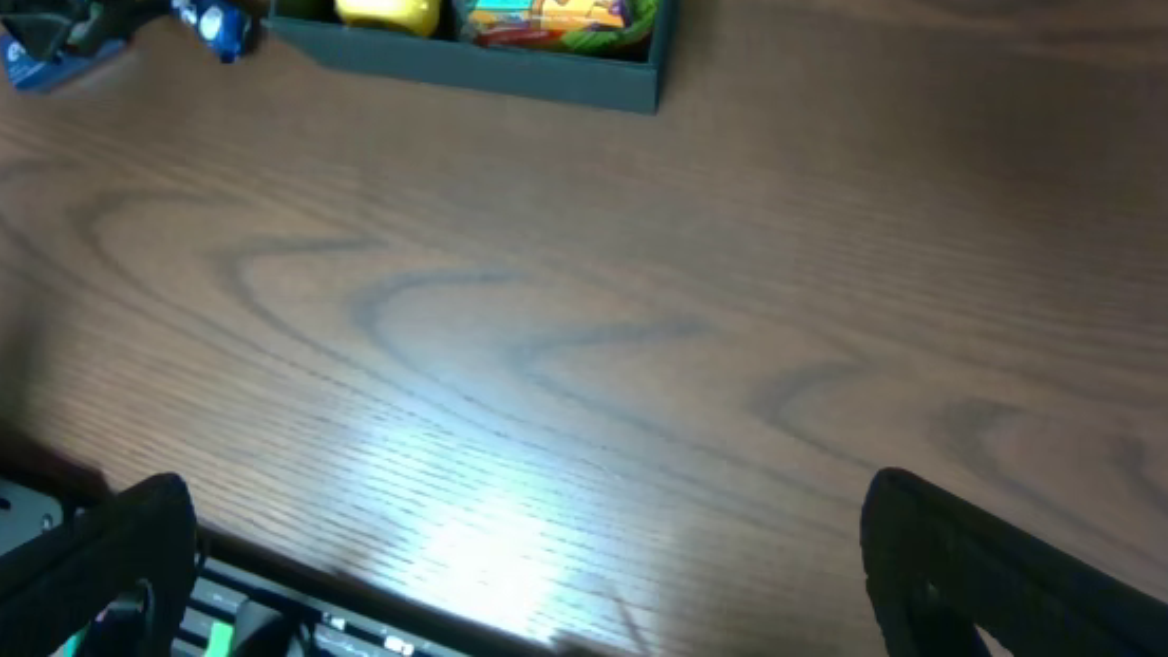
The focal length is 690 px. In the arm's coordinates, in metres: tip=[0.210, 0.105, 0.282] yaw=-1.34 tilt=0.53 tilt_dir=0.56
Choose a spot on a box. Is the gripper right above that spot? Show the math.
Box: at (581, 79)
Where the gripper would land: (616, 372)
Gap right in the image ~ -0.015 m
Gap up in the image ~ 0.150 m
Image right, in the arm's axes = (cos(yaw), sin(yaw)) = (cos(-1.34), sin(-1.34)) = (0.229, -0.973)
Image up, in the arm's axes = (-sin(yaw), cos(yaw)) = (0.973, 0.229)
Move = gap right * image right + gap up * image up = -0.015 * (0.229, -0.973) + 0.150 * (0.973, 0.229) = (0.143, 0.049) m
Target = tip + move = (0.210, 0.105) + (0.143, 0.049) = (0.353, 0.154) m
Distance to move = sqrt(0.143**2 + 0.049**2) = 0.151 m
Lined up (within 0.02 m)? 0.151 >= 0.02, so no
